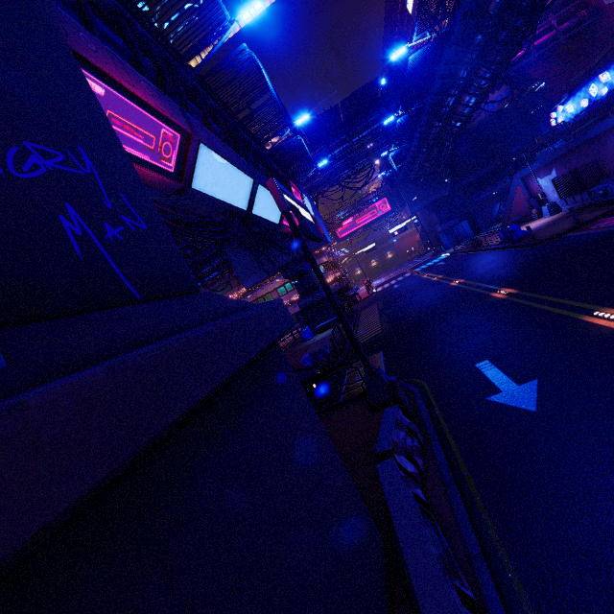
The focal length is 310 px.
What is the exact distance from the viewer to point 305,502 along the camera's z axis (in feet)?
10.2

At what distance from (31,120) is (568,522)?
7.28 metres

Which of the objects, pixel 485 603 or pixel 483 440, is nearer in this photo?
pixel 485 603

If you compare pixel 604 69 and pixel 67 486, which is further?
pixel 604 69

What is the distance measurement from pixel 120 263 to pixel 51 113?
171 cm

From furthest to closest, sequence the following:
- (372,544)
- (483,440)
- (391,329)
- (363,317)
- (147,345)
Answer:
1. (363,317)
2. (391,329)
3. (483,440)
4. (372,544)
5. (147,345)

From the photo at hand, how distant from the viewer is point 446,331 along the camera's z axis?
1255 centimetres

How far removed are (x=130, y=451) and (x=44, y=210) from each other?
87.6 inches

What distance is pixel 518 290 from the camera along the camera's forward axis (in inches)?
508

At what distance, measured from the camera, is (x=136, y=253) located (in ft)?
10.7

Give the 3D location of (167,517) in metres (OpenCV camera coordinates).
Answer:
(-0.80, 1.21, 1.76)

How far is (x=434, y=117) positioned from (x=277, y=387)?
28241 millimetres

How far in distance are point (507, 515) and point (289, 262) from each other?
27122mm

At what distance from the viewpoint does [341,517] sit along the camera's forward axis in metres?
3.65

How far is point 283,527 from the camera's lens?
8.63ft

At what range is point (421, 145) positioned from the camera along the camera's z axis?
3078 centimetres

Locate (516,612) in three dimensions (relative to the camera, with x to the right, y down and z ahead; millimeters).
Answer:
(2203, 3211, 3227)

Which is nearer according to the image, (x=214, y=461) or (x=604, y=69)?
(x=214, y=461)

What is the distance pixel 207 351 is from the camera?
2.35 meters

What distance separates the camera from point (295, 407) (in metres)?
3.93

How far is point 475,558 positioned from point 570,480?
1.82 m

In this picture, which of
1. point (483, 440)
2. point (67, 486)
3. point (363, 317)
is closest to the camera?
point (67, 486)

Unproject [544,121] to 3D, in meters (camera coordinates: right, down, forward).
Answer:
(31.13, -24.34, 40.25)
